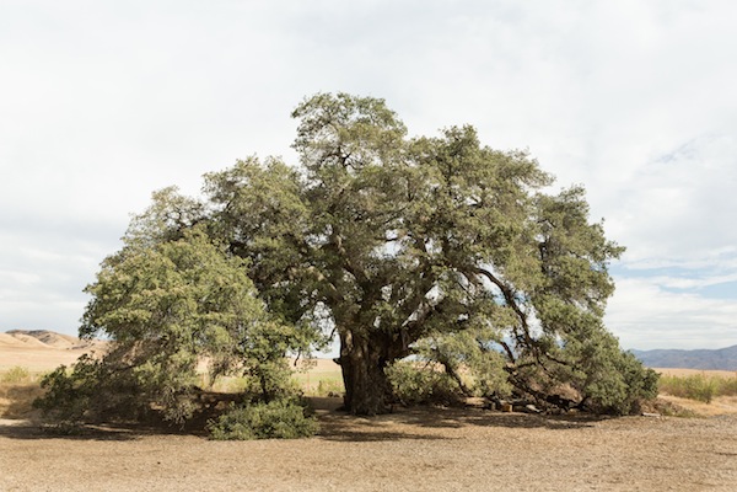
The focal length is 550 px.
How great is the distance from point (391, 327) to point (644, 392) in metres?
12.3

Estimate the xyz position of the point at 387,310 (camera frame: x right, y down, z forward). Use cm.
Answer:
(70, 239, 2048)

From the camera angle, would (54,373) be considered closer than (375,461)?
No

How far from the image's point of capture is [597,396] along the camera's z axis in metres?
23.3

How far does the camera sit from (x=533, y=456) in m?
14.8

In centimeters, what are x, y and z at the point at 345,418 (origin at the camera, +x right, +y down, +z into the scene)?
(-95, 718, 2303)

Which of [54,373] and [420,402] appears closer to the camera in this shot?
[54,373]

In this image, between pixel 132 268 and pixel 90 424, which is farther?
pixel 90 424

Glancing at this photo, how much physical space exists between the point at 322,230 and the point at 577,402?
52.9ft

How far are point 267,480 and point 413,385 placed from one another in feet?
26.0

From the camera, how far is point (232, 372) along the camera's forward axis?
18797 mm

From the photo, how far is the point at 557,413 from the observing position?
26.5 m

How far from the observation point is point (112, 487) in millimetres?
10891

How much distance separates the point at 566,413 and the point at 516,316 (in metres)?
7.47

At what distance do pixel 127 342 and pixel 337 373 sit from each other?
31.4m

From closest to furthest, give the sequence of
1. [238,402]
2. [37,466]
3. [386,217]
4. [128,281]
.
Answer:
[37,466] < [128,281] < [386,217] < [238,402]

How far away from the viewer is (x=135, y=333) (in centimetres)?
1781

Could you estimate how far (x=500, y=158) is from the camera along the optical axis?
2412 cm

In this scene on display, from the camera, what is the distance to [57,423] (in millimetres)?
20125

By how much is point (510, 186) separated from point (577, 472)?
11.3 meters

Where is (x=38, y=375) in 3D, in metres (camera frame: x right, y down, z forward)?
(-17.12, 6.73, 28.73)

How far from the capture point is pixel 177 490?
10.5 meters

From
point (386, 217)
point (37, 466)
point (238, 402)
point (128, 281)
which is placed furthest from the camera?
point (238, 402)
